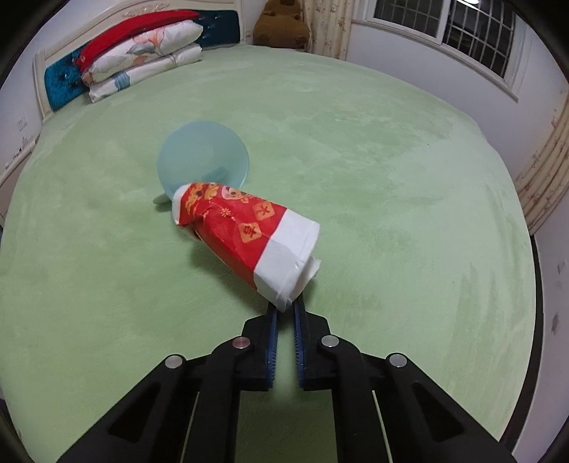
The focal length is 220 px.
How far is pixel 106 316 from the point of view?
0.102 m

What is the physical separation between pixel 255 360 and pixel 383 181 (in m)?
0.199

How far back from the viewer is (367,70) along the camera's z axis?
2.688ft

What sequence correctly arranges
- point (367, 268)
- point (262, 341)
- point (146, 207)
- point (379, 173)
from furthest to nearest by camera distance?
point (379, 173)
point (146, 207)
point (367, 268)
point (262, 341)

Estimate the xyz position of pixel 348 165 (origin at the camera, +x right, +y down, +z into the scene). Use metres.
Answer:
(0.064, -0.086, 0.210)

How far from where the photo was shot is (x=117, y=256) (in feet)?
0.423

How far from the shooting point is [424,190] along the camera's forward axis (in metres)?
0.198

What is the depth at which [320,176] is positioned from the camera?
0.636 feet

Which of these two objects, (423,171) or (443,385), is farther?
(423,171)

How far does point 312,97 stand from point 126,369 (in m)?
0.467

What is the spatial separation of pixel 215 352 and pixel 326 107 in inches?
15.32

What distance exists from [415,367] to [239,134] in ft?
0.893

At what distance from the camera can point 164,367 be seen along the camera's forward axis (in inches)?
2.39

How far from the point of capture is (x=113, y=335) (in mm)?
96

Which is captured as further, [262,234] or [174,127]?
[174,127]

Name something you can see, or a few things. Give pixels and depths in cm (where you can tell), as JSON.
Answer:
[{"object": "pale blue plastic funnel", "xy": [199, 156]}, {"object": "brown plush toy", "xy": [281, 25]}, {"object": "red pillow", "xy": [127, 35]}, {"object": "window", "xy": [462, 39]}, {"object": "green bed", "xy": [391, 185], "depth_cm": 19.6}]

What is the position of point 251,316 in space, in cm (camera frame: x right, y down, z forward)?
(-1.9, 3.8, 11.6)

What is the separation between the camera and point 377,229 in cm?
15.9
